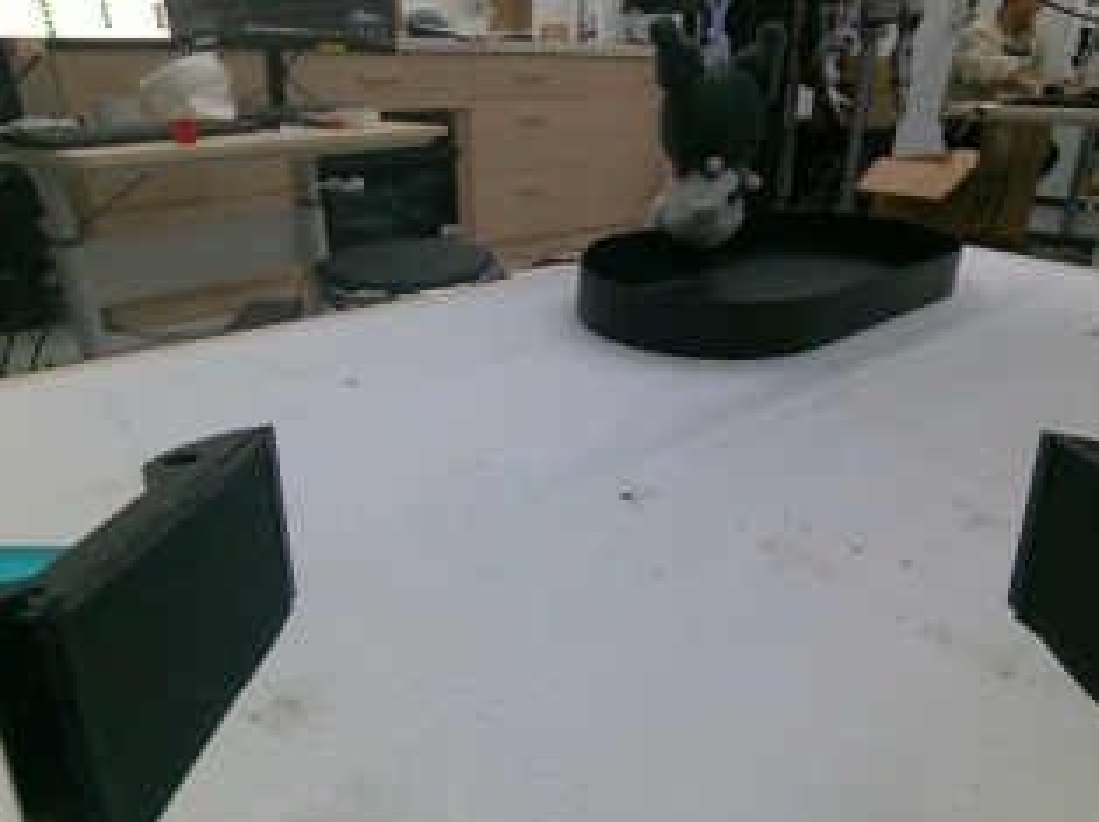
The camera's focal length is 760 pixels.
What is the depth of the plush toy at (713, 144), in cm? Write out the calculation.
Physical size ≈ 11.4 cm
Endpoints: (710, 247), (716, 58)
Apparent size = √((716 − 710)² + (247 − 58)²) = 189 px
Depth = focal length × physical size / apparent size = 760 × 11.4 / 189 = 45.8 cm
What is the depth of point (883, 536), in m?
0.239
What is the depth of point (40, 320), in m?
2.232
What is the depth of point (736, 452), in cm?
29.0
